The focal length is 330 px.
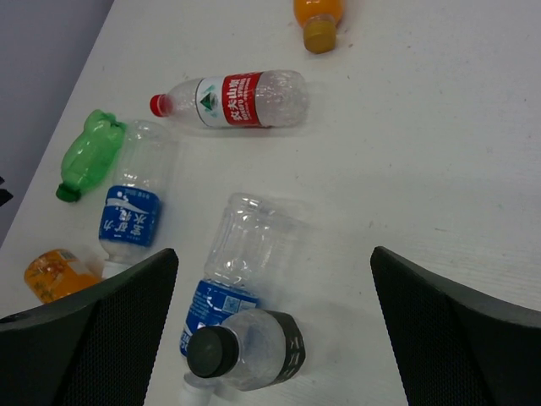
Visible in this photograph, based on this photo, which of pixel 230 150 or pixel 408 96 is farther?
pixel 230 150

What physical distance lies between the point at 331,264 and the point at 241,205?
0.132 meters

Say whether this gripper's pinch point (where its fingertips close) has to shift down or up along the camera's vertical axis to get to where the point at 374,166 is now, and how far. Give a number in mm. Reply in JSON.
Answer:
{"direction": "up", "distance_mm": 62}

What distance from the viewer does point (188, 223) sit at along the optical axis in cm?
43.0

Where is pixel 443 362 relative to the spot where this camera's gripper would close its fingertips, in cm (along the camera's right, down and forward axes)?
(4.6, 2.3, -6.2)

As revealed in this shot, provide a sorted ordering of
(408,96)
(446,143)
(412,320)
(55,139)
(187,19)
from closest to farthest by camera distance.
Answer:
(412,320) < (446,143) < (408,96) < (187,19) < (55,139)

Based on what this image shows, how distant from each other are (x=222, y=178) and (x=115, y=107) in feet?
0.979

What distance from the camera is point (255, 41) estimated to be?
48.5 cm

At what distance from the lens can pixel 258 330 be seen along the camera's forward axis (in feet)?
0.807

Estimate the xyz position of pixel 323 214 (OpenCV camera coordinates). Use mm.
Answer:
(49, 6, 356)

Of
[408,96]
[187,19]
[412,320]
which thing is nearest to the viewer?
[412,320]

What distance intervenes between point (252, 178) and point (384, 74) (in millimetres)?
195

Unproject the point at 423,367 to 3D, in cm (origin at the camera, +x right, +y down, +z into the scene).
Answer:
(4.4, 4.8, 9.9)

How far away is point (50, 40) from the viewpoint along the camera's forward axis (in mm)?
659

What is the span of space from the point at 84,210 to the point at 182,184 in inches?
7.73

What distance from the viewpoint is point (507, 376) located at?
64 millimetres

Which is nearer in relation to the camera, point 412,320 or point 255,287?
point 412,320

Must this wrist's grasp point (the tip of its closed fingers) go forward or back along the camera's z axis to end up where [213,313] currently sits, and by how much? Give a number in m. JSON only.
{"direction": "forward", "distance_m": 0.155}

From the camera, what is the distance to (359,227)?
335mm

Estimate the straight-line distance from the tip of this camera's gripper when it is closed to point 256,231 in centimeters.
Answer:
23.4

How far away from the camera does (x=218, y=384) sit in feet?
1.126

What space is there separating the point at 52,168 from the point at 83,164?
0.155 metres

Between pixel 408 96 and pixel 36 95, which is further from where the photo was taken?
pixel 36 95

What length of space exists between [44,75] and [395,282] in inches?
31.32

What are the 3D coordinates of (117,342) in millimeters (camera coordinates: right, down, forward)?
(-46, 38, 94)

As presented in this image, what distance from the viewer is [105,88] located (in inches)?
24.25

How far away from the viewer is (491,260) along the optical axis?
0.279 m
